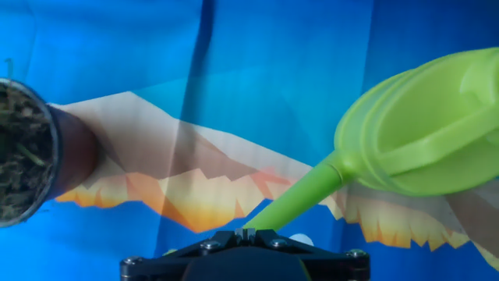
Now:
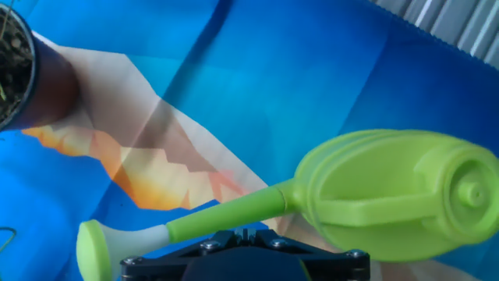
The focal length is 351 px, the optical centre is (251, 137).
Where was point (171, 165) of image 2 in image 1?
[212, 181]
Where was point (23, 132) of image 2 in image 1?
[57, 200]
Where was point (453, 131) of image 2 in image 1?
[470, 50]
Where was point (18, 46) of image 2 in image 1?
[30, 114]
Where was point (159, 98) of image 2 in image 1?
[177, 121]
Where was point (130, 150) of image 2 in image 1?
[168, 180]
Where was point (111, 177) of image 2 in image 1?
[160, 213]
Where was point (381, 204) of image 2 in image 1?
[446, 134]
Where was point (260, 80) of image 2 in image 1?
[267, 68]
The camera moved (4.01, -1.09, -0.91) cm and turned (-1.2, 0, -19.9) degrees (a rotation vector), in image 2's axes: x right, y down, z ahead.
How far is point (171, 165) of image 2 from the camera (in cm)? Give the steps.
Match in image 1: (212, 181)
Lens distortion: small
Corrected for the turn = (212, 181) rotated by (1.2, 0, 19.9) degrees = (201, 158)
Disparity in x = 201 - 171 = 30 px
Pixels from centre = 201 - 251 = -50 px
Depth = (focal length · move right - pixels from centre · move ahead) / disparity = (351 · 4.01 - (-50) · (-0.91)) / 30 = (1407.51 - 45.5) / 30 = 1362.01 / 30 = 45.4 cm
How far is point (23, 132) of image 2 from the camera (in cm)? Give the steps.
Match in image 1: (57, 200)
Lens distortion: small
Corrected for the turn = (57, 200) rotated by (1.2, 0, 19.9) degrees = (49, 123)
Disparity in x = 49 - 23 = 26 px
Pixels from centre = 49 - 251 = -202 px
Depth = (focal length · move right - pixels from centre · move ahead) / disparity = (351 · 4.01 - (-202) · (-0.91)) / 26 = (1407.51 - 183.82) / 26 = 1223.69 / 26 = 47.1 cm
